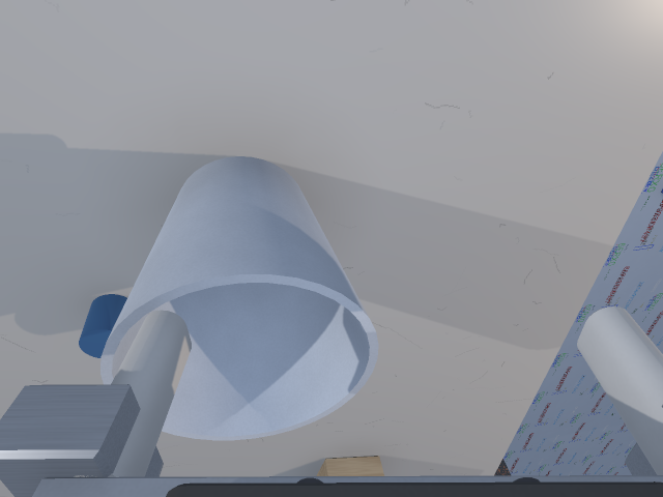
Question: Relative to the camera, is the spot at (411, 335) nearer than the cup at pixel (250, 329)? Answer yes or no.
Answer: no

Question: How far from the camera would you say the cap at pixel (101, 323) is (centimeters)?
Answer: 20.3 centimeters, roughly.

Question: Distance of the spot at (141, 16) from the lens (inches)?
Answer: I'd say 5.7 inches.

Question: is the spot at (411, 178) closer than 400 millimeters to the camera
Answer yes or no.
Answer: yes

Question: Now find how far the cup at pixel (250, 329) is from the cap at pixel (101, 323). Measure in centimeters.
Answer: Straight line: 7.4 centimeters.

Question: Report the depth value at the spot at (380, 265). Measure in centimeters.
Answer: Roughly 23.9 centimeters.

